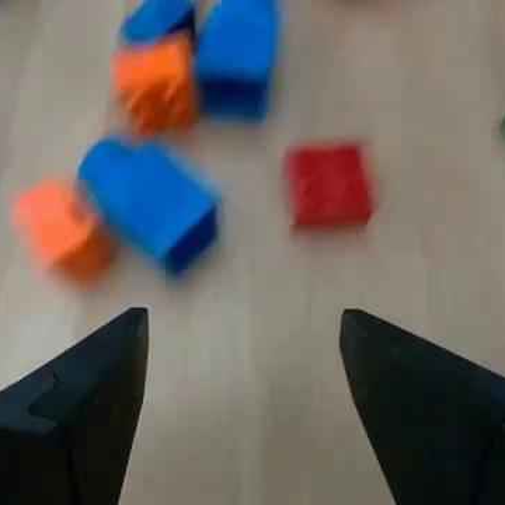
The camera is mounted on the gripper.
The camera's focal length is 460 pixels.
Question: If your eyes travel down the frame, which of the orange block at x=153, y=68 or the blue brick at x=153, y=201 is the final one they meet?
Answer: The blue brick

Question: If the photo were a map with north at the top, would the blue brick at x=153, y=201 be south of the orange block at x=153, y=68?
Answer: Yes

